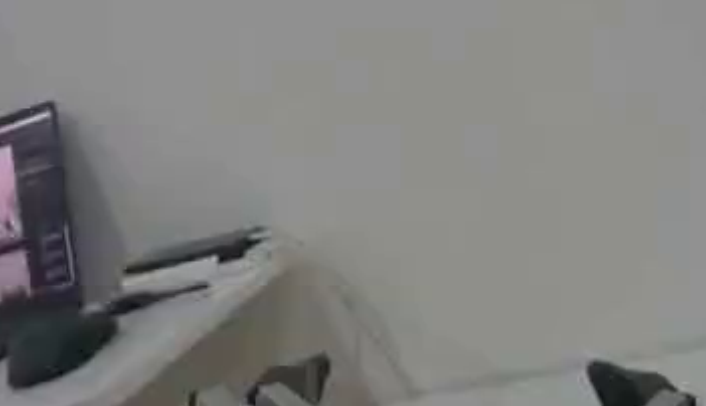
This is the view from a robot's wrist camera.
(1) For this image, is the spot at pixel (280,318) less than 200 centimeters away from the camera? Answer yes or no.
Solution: yes
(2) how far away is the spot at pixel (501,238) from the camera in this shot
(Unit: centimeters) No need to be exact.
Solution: Estimated at 72 centimeters.
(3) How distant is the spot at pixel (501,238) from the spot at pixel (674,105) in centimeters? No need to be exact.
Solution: They're about 22 centimeters apart.
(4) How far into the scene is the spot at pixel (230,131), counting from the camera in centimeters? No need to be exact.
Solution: I'd say 80 centimeters.
